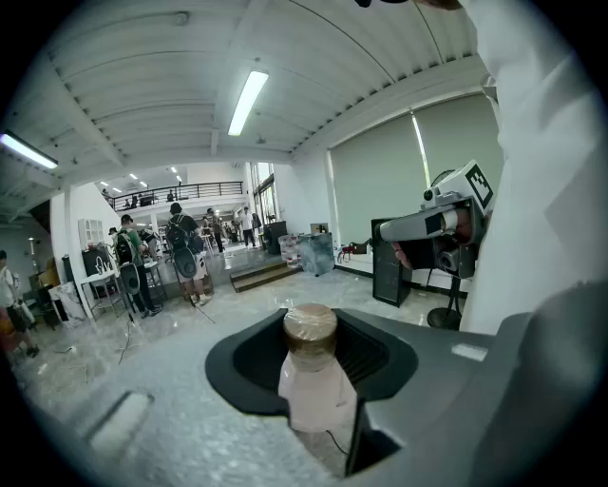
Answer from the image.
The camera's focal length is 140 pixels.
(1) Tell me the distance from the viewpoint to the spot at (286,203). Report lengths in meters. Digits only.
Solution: 4.26
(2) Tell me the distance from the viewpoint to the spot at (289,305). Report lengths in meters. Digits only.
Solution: 1.91
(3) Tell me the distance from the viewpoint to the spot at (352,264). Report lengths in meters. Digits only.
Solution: 2.64
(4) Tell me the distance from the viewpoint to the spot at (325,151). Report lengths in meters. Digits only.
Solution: 2.67
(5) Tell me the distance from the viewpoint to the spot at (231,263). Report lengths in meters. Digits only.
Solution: 3.24
